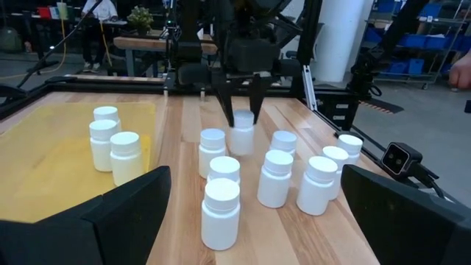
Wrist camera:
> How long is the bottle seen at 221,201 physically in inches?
3.1
